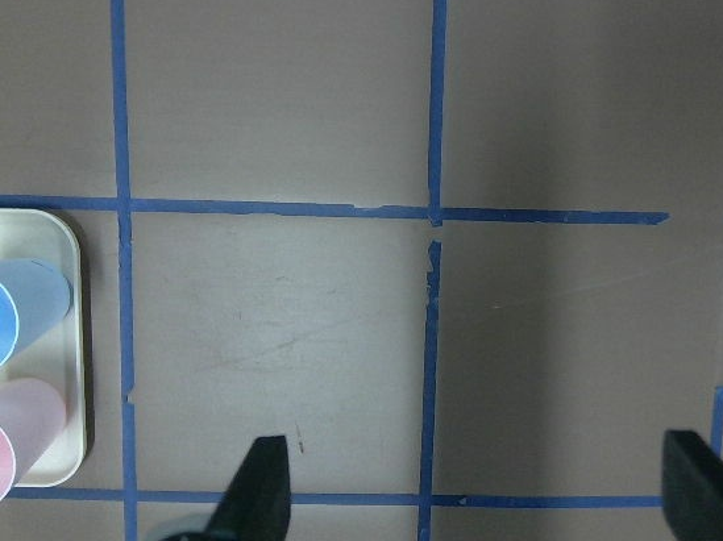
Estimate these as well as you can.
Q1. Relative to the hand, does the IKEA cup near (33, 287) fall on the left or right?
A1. left

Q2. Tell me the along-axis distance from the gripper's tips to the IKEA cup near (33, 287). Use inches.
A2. 10.1in

